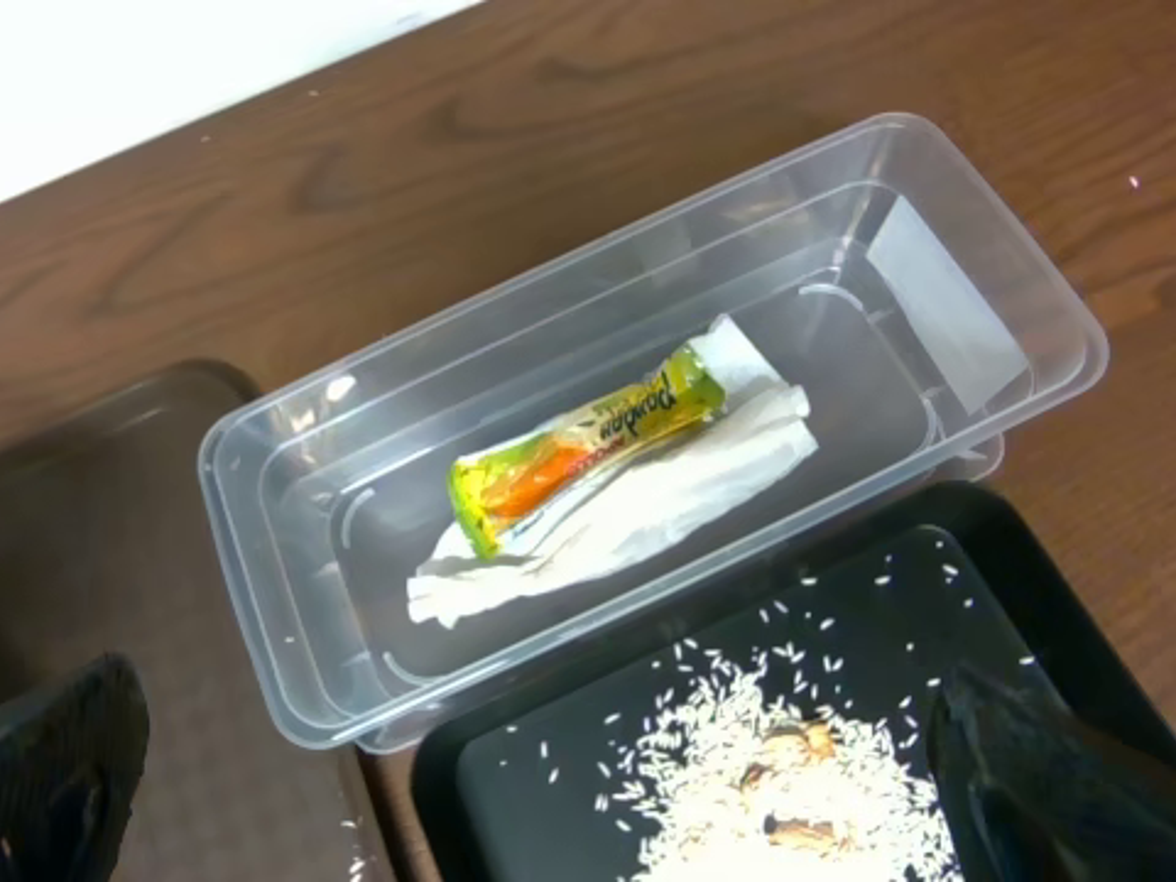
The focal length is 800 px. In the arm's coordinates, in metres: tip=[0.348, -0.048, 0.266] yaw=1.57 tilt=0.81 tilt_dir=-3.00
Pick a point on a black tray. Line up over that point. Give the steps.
Black tray: at (515, 824)
Where the gripper would land: (619, 744)
Error right in the picture ≈ -0.045 m
Error up in the picture ≈ -0.033 m
Picture right, in the arm's axes = (cos(yaw), sin(yaw)) = (cos(1.57), sin(1.57)) = (0.001, 1.000)
Picture up, in the arm's axes = (-sin(yaw), cos(yaw)) = (-1.000, 0.001)
Move = error right * picture right + error up * picture up = -0.045 * (0.001, 1.000) + (-0.033) * (-1.000, 0.001) = (0.033, -0.045) m
Goal = tip + move = (0.348, -0.048) + (0.033, -0.045) = (0.381, -0.093) m
Distance to move = sqrt(0.033^2 + (-0.045)^2) = 0.056 m
Lined up before moving (within 0.02 m)? 0.056 >= 0.02, so no
